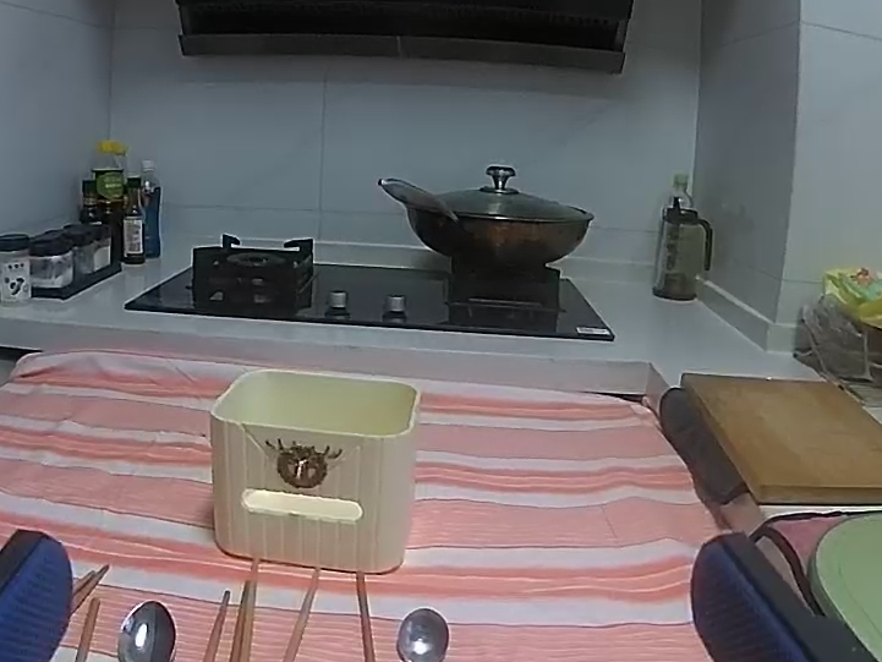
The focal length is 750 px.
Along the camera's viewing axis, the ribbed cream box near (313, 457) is 56.2 cm out.
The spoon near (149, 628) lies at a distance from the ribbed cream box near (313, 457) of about 17.9 cm.
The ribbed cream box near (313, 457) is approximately 15.9 cm in width.
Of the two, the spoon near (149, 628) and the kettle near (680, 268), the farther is the kettle.
